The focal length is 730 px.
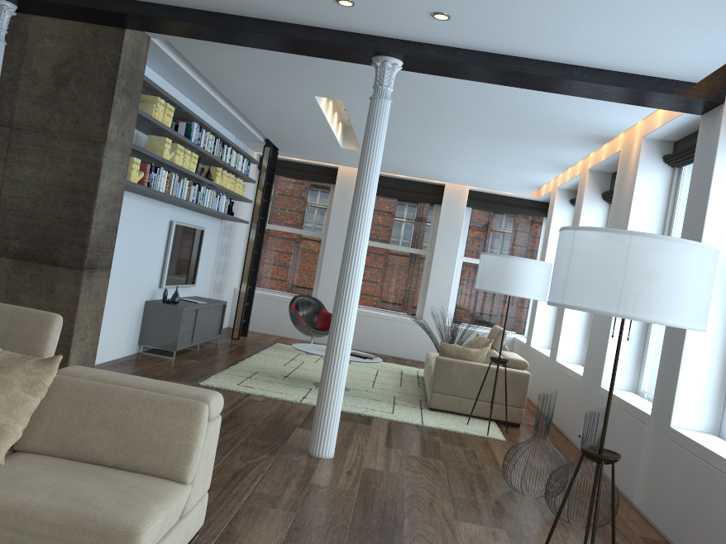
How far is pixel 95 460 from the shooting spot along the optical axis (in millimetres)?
3046

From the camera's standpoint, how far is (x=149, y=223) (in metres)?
7.99

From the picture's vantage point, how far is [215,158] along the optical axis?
8654 millimetres

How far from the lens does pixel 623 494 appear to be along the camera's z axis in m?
5.68

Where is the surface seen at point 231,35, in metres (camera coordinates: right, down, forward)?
(-0.96, -1.72, 5.34)

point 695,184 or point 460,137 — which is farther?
point 460,137

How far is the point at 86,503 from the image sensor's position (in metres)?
2.62

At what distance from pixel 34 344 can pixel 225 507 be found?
1358mm

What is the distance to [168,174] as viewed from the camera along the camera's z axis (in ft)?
24.0

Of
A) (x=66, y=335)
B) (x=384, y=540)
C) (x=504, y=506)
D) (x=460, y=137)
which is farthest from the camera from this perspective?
(x=460, y=137)

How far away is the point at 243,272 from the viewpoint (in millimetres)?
11010

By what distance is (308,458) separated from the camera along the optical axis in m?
5.15

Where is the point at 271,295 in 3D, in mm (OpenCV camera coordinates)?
(-1549, 399, 12420)

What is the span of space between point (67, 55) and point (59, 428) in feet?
12.0

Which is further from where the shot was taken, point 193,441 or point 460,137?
point 460,137

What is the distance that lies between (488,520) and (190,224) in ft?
20.3

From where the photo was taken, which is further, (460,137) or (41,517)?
(460,137)

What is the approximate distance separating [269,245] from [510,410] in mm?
6268

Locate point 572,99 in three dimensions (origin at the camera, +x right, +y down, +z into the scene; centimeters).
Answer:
(168, -138, 588)

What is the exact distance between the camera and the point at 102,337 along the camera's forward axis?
7.27 meters

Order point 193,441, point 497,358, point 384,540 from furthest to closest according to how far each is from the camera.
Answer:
point 497,358 → point 384,540 → point 193,441

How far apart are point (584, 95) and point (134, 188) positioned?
3857 mm

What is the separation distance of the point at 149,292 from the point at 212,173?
5.76ft
